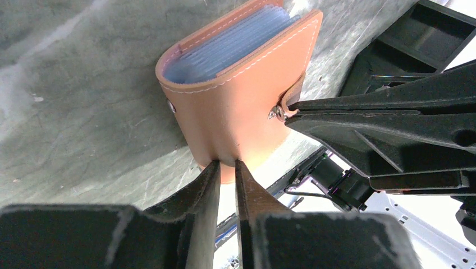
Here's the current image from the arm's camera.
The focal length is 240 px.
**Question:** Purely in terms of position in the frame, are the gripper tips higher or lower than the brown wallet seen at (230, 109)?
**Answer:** lower

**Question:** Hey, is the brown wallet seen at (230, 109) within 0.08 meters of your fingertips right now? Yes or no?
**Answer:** yes

